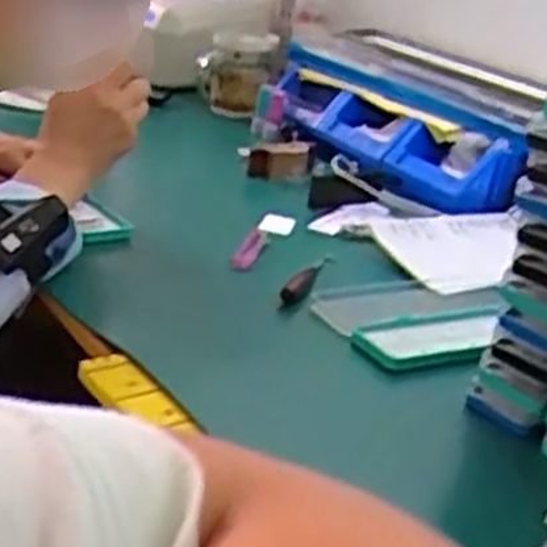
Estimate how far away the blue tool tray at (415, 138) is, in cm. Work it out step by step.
Edges: (279, 83), (520, 175)
Physical span ≈ 29.7 cm
Span in the image = √((520 - 279)² + (175 - 83)²) = 258 px
Focal length ≈ 1020 px
Depth = focal length × physical span / span in the image = 1020 × 29.7 / 258 = 117.4 cm
